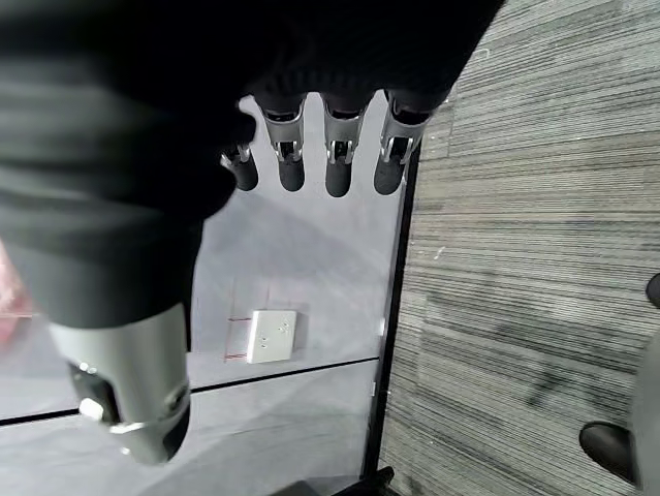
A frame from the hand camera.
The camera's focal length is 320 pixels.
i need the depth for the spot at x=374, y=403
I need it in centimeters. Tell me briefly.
Depth: 79.7 centimeters.

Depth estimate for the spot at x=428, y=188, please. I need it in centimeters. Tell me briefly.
Somewhere near 81.1 centimeters.

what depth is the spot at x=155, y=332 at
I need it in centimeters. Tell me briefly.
Depth: 6.5 centimeters.

